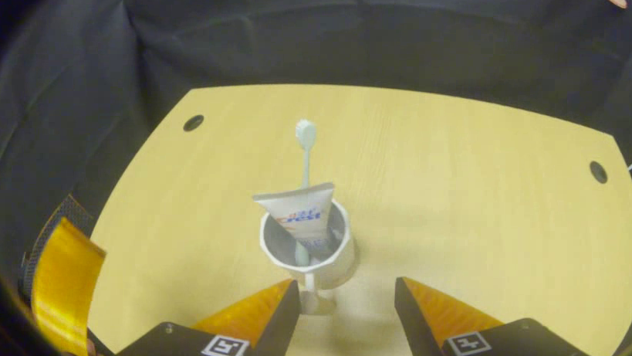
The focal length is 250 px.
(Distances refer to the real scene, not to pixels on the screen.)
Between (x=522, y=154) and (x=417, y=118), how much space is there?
0.681 feet

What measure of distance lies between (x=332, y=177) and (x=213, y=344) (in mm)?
311

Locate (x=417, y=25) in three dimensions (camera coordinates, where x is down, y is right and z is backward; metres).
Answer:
(-0.337, 0.184, -0.363)

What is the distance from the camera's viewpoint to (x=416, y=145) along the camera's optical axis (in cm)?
36.8

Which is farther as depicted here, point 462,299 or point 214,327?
point 462,299

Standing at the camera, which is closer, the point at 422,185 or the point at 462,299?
the point at 462,299

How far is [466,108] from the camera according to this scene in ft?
1.306

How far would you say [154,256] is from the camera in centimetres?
33.3

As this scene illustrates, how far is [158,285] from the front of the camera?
0.303m

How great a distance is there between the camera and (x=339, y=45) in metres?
0.464

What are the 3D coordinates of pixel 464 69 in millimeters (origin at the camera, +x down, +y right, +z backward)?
(-258, 299, -399)

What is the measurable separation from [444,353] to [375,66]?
0.554 metres

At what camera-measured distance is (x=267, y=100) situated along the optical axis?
1.644ft

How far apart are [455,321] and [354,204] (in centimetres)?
25.4

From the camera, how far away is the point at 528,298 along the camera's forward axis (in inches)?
7.53

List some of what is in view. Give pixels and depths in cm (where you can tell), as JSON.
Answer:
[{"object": "white toothpaste tube", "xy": [299, 216]}, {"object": "white handled ceramic cup", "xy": [307, 255]}, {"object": "pale toothbrush", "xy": [306, 141]}, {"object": "light wooden desk", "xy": [484, 201], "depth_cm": 28.8}]

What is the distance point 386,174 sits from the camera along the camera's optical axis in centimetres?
34.7

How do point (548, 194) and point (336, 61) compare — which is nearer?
point (548, 194)
